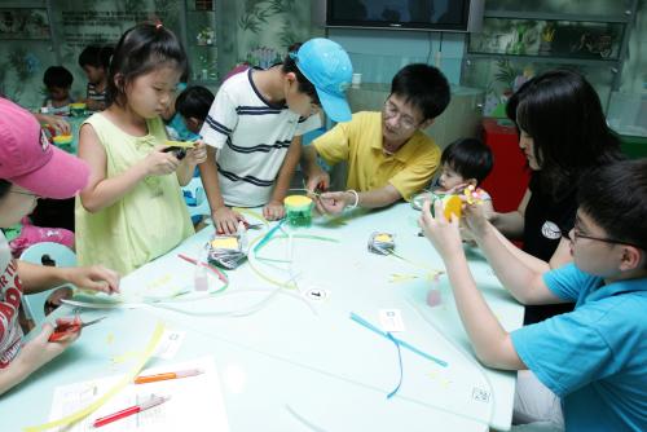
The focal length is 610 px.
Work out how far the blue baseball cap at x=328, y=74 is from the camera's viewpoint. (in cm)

162 centimetres

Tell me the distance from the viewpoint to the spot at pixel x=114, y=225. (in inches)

62 inches

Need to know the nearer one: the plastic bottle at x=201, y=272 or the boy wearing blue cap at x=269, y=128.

the plastic bottle

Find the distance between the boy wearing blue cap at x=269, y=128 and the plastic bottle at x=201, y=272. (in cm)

58 centimetres

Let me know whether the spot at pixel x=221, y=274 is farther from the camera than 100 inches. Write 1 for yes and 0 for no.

0

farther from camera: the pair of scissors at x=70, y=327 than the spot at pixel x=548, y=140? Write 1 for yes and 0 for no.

0

